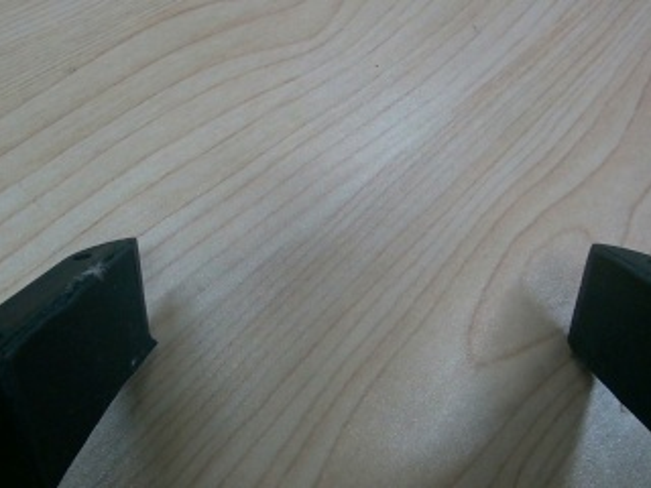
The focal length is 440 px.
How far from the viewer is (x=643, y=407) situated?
72 mm

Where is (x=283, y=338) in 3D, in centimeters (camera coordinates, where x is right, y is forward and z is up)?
(-0.9, 9.6, -2.1)

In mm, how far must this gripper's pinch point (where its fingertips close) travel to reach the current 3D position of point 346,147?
34

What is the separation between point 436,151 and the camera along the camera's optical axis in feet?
0.386

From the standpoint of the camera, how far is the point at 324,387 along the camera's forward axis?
0.302ft

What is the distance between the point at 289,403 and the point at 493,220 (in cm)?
6.5

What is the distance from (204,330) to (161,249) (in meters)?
0.023

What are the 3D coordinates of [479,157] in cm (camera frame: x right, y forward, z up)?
(4.1, 11.7, 2.3)

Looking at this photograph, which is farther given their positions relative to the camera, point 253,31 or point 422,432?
point 253,31

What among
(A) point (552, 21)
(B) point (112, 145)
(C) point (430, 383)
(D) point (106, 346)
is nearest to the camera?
(D) point (106, 346)

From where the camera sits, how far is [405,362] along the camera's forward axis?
9.5 centimetres

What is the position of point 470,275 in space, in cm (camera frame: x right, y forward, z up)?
(3.4, 10.3, -0.7)

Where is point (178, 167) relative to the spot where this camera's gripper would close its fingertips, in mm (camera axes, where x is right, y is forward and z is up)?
(-46, 0, 27)

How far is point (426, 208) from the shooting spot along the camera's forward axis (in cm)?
11.0

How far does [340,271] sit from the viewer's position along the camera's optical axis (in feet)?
0.338

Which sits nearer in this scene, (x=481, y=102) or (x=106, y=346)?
(x=106, y=346)

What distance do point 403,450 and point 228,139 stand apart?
0.283 feet

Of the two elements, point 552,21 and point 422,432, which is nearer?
point 422,432

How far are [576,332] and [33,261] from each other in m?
0.123

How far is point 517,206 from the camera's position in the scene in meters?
0.111

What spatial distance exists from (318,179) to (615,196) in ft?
0.248

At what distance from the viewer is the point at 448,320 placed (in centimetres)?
9.9

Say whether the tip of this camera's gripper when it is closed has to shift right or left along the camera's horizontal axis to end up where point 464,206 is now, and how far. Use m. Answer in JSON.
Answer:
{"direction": "right", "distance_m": 0.027}

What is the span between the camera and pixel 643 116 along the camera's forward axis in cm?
12.4

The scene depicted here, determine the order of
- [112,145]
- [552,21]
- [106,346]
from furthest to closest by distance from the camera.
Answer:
[552,21] > [112,145] > [106,346]

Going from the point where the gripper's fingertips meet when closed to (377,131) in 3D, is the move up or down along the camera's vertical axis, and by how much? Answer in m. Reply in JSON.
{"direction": "up", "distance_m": 0.038}

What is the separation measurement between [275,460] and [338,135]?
0.080 m
